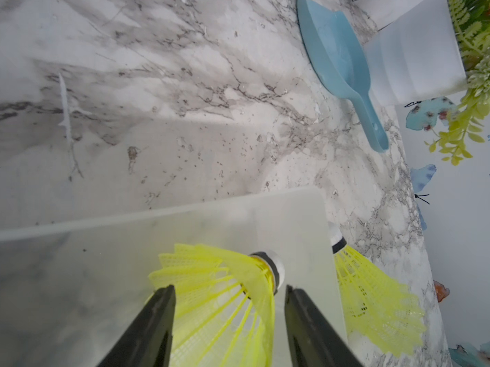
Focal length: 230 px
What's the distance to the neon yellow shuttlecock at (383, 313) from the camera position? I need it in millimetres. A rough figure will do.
197 mm
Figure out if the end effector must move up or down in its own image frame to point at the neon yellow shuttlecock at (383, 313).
down
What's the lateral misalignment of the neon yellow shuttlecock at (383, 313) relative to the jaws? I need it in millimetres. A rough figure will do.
right: 133 mm
